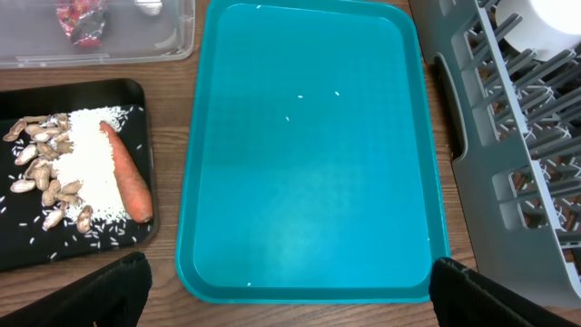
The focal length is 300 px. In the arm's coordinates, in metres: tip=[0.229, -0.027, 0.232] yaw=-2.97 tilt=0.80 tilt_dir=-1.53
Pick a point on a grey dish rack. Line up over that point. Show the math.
Grey dish rack: at (513, 94)
Going straight down, the gripper lands at: (262, 267)
Error right in the picture ≈ 0.253 m
Error up in the picture ≈ 0.172 m
Picture right, in the arm's axes = (cos(yaw), sin(yaw)) = (cos(-2.97), sin(-2.97)) = (-0.985, -0.171)
Picture up, in the arm's axes = (-sin(yaw), cos(yaw)) = (0.171, -0.985)
Move = error right × picture right + error up × picture up = 0.253 × (-0.985, -0.171) + 0.172 × (0.171, -0.985) = (-0.220, -0.213) m
Goal = tip + move = (0.229, -0.027) + (-0.220, -0.213) = (0.009, -0.240) m
Distance to move = √((-0.220)² + (-0.213)²) = 0.306 m
Lined up before moving (within 0.02 m)? 0.306 ≥ 0.02, so no
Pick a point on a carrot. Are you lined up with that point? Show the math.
Carrot: at (133, 191)
Going straight down, the gripper lands at: (262, 267)
Error right in the picture ≈ -0.135 m
Error up in the picture ≈ 0.073 m
Picture right, in the arm's axes = (cos(yaw), sin(yaw)) = (cos(-2.97), sin(-2.97)) = (-0.985, -0.171)
Picture up, in the arm's axes = (-sin(yaw), cos(yaw)) = (0.171, -0.985)
Move = error right × picture right + error up × picture up = -0.135 × (-0.985, -0.171) + 0.073 × (0.171, -0.985) = (0.145, -0.049) m
Goal = tip + move = (0.229, -0.027) + (0.145, -0.049) = (0.374, -0.076) m
Distance to move = √(0.145² + (-0.049)²) = 0.153 m
Lined up (within 0.02 m)? 0.153 ≥ 0.02, so no
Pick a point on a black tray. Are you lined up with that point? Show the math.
Black tray: at (41, 101)
Going straight down, the gripper lands at: (262, 267)
Error right in the picture ≈ -0.253 m
Error up in the picture ≈ 0.173 m
Picture right, in the arm's axes = (cos(yaw), sin(yaw)) = (cos(-2.97), sin(-2.97)) = (-0.985, -0.171)
Picture up, in the arm's axes = (-sin(yaw), cos(yaw)) = (0.171, -0.985)
Move = error right × picture right + error up × picture up = -0.253 × (-0.985, -0.171) + 0.173 × (0.171, -0.985) = (0.279, -0.127) m
Goal = tip + move = (0.229, -0.027) + (0.279, -0.127) = (0.508, -0.154) m
Distance to move = √(0.279² + (-0.127)²) = 0.307 m
Lined up (within 0.02 m)? 0.307 ≥ 0.02, so no
